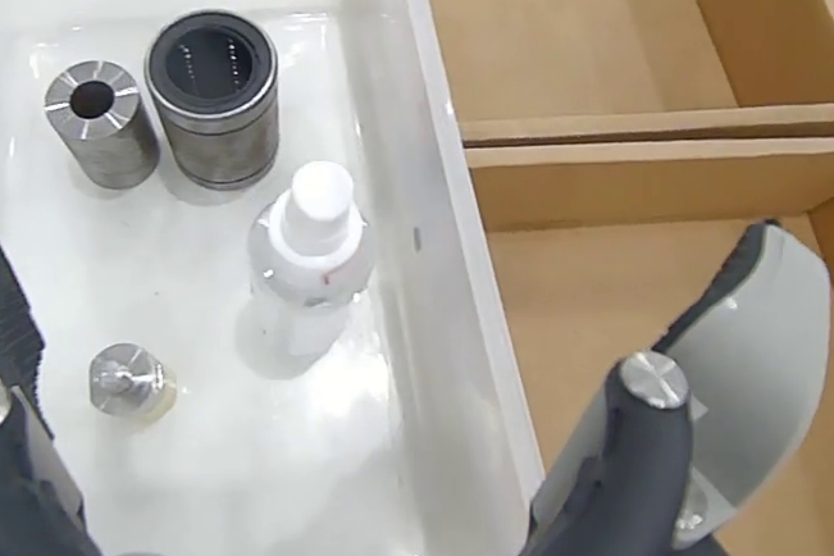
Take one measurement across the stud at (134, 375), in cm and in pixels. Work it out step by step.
Actual span: about 2.6 cm
Edge pixels: (121, 420), (143, 347)
Span in pixels = sqrt((143 - 121)^2 + (420 - 347)^2) = 76 px
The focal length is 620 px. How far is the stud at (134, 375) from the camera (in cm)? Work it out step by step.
Distance from the camera = focal length * actual span / span in pixels = 620 * 2.6 / 76 = 21.2 cm
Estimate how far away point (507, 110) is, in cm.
32.0
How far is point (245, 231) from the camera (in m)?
0.288
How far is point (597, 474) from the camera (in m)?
0.075
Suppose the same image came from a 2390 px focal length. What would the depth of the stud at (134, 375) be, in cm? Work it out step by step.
Distance from the camera = focal length * actual span / span in pixels = 2390 * 2.6 / 76 = 81.8 cm
